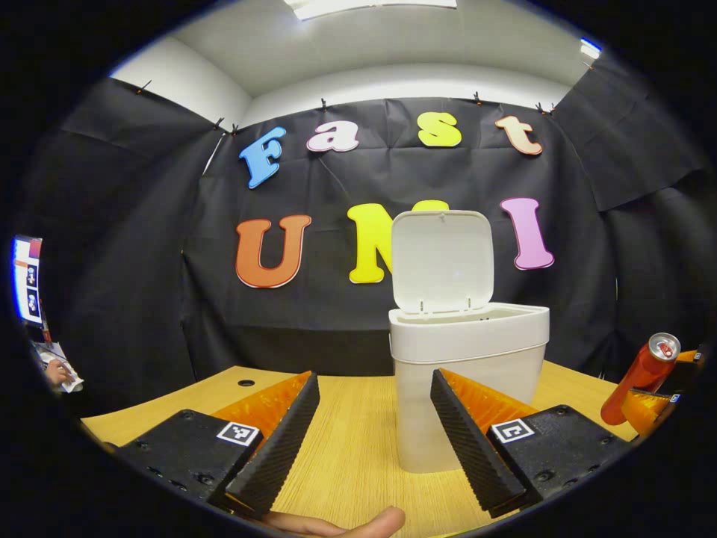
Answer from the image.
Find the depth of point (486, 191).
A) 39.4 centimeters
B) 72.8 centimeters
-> B
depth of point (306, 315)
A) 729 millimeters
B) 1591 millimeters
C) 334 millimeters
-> A
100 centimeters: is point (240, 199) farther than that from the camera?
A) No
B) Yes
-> A
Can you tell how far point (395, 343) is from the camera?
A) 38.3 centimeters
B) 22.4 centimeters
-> B
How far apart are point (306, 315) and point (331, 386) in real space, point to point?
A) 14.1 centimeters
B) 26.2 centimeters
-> B
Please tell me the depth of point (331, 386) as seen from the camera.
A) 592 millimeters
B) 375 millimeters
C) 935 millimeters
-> A
